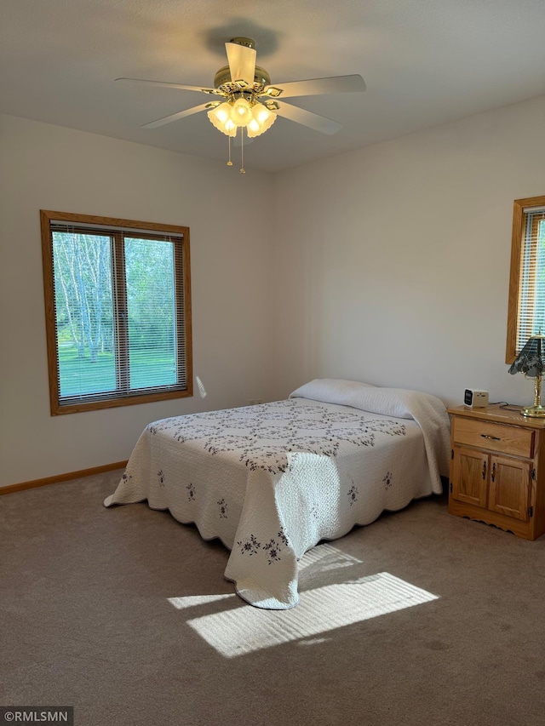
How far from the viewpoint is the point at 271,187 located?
5043 mm

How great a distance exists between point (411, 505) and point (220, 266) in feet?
8.70

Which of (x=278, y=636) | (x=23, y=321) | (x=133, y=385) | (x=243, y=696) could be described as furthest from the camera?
(x=133, y=385)

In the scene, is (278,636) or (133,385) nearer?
(278,636)

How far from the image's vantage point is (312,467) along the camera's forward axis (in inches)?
108

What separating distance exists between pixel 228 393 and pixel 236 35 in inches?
121

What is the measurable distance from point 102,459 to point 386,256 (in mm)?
2825

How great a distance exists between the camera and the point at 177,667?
6.18 ft

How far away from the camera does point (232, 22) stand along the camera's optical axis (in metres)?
2.31

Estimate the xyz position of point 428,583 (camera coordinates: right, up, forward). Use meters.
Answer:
(0.75, -1.06, 2.45)

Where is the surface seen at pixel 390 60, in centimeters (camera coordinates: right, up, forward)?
(62, 159, 268)

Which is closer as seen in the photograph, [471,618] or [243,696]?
[243,696]

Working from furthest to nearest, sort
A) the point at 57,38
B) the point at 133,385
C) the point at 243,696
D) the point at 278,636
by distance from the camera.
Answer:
the point at 133,385, the point at 57,38, the point at 278,636, the point at 243,696

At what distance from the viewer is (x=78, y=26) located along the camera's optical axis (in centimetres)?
234

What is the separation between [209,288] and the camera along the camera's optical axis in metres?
4.63

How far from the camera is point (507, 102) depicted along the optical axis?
3.25 m

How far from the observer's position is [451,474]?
3244 millimetres

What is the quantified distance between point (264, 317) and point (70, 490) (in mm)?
2422

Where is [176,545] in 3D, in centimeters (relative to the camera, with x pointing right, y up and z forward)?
(-54, -103, 287)

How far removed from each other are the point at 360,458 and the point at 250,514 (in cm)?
83

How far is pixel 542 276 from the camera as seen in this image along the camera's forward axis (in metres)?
3.24

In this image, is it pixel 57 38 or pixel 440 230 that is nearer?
pixel 57 38

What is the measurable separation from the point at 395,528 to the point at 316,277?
2.46 meters
